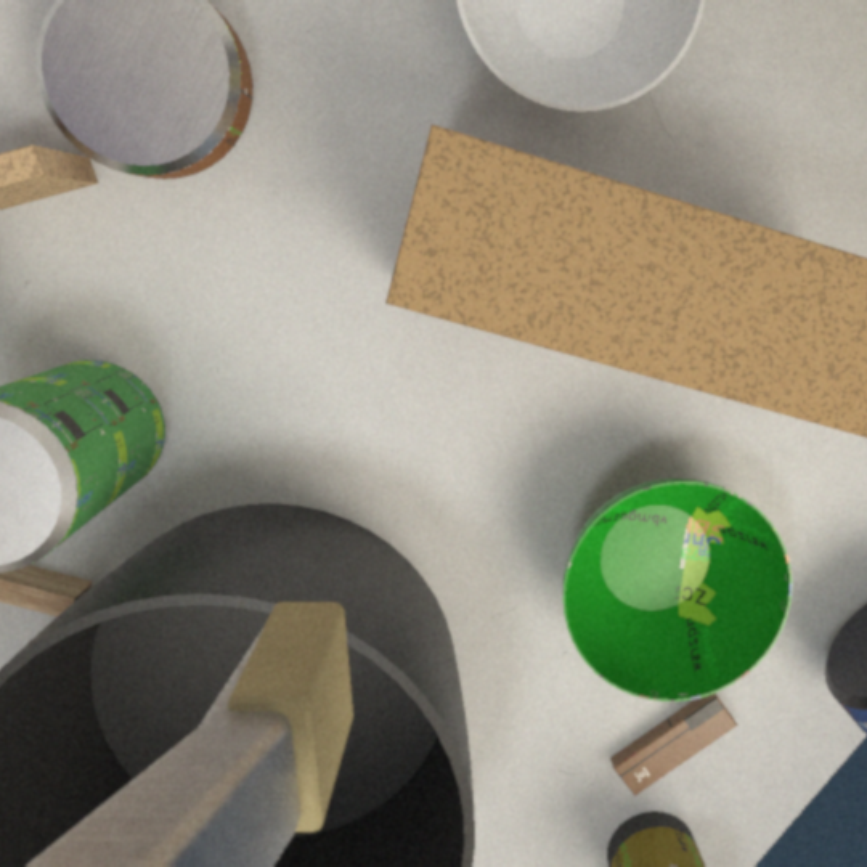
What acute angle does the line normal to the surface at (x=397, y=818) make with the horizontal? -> about 4 degrees
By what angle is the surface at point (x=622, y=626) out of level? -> about 53 degrees
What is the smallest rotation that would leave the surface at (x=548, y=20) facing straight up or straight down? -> about 0 degrees
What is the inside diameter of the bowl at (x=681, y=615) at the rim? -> about 4.2 inches
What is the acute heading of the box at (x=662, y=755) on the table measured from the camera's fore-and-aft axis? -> about 49 degrees
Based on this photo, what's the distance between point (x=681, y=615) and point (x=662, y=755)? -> about 3.2 inches
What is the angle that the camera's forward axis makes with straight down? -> about 12 degrees
